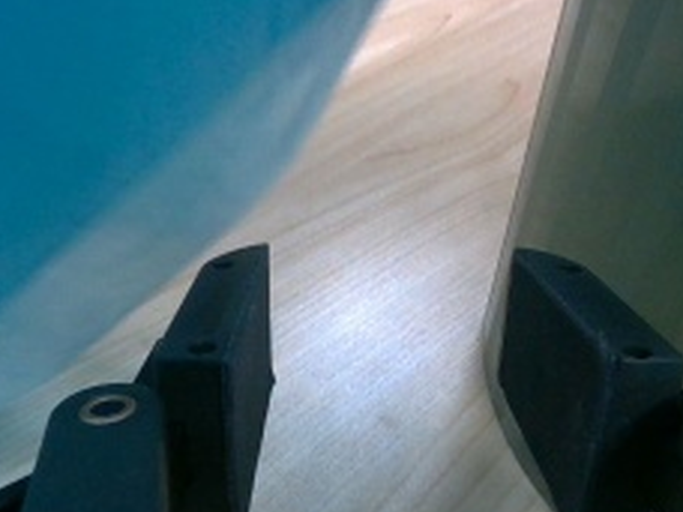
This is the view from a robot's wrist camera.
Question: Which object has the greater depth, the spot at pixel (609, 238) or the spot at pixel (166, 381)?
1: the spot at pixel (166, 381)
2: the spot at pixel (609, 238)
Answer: 2

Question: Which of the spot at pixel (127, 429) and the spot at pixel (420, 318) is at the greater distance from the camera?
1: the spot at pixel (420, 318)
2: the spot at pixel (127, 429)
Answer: 1

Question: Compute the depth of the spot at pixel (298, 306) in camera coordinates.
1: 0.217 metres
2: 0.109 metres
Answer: 1

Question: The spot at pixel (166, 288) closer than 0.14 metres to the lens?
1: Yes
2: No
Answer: 2

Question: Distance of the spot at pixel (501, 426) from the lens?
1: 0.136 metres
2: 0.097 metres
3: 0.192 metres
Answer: 3

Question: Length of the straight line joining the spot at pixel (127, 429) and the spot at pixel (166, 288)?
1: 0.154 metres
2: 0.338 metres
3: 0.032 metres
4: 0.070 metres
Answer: 1

